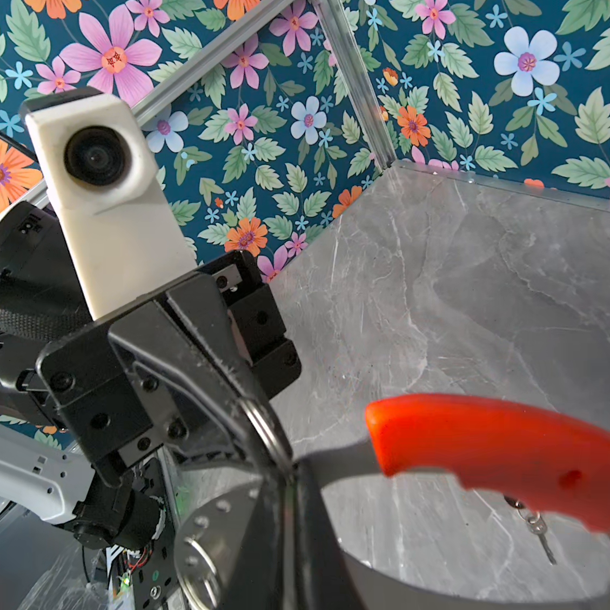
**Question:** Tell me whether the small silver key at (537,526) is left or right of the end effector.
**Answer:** Going by the photo, right.

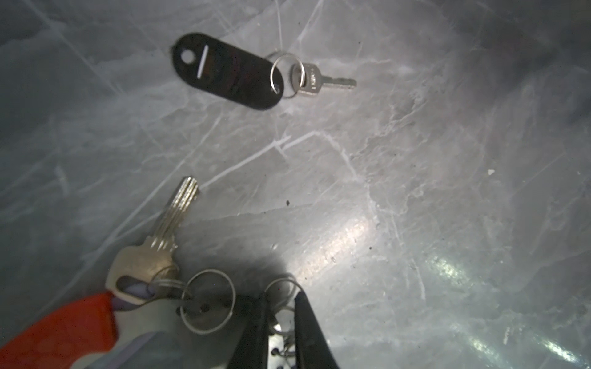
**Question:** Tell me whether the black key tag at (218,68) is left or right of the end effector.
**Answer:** Going by the photo, left.

